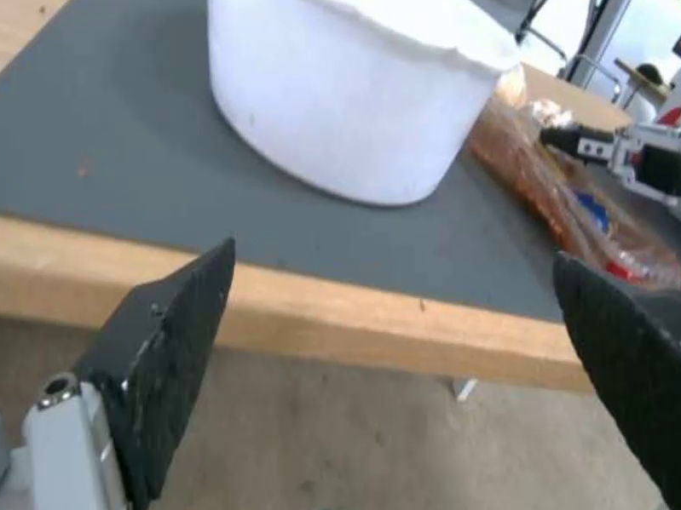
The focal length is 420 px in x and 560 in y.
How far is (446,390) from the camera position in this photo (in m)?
1.282

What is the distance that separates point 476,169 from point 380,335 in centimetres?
21.4

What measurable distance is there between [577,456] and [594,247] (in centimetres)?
127.0

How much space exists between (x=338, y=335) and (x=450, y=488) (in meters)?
1.003

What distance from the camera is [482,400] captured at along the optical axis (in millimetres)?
1311

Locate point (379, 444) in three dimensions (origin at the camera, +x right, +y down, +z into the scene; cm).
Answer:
(10.5, 37.4, 108.1)

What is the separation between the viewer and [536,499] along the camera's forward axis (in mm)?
1133

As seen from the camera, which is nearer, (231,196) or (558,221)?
(231,196)

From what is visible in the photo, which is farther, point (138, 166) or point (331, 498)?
point (331, 498)

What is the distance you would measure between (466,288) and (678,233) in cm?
37.9

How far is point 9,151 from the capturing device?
0.646 feet

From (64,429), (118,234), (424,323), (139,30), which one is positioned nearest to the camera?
(64,429)

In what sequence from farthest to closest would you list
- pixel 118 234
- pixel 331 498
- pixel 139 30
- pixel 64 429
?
pixel 331 498
pixel 139 30
pixel 118 234
pixel 64 429

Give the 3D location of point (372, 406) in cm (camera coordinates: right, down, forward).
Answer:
(9.3, 31.8, 115.0)

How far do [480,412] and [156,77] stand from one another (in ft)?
4.030

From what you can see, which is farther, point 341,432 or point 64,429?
point 341,432

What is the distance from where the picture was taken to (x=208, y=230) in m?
0.210

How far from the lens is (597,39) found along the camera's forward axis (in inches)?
126.80

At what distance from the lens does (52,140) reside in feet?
0.694

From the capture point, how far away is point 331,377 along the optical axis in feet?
3.828

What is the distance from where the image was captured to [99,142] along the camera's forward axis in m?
0.223

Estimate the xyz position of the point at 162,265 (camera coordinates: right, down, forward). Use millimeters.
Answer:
(-79, 4, 189)

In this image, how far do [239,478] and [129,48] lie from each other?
0.793 meters
